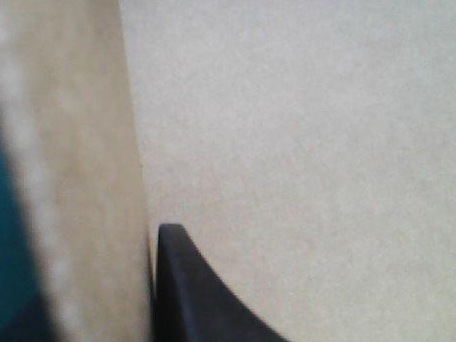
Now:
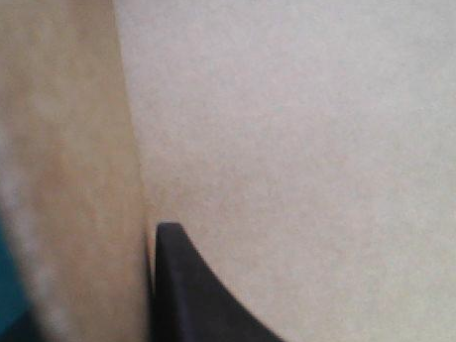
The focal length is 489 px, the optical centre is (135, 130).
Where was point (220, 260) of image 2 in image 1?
[192, 167]
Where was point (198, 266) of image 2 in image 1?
on the gripper
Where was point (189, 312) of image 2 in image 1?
on the gripper
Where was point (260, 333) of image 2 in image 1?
on the gripper
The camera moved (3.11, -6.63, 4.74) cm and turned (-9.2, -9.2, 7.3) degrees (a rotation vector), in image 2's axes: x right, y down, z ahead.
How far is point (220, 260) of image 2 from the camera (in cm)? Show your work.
Match in image 1: (192, 167)
Lens distortion: small
Without the rotation = (192, 167) rotated by (9.2, 9.2, -7.3) degrees = (273, 75)
Disparity in y = 75 - 260 = -185 px
Pixels from centre = 75 - 130 = -55 px
Depth = (focal length * move down - pixels from centre * move ahead) / disparity = (489 * (-6.63) - (-55) * 4.74) / (-185) = (-3242.07 - (-260.7)) / (-185) = -2981.37 / (-185) = 16.1 cm
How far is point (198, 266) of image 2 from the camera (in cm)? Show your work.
Match in image 1: it moves with the camera, so can't triangulate
Estimated depth ≈ 9.4 cm
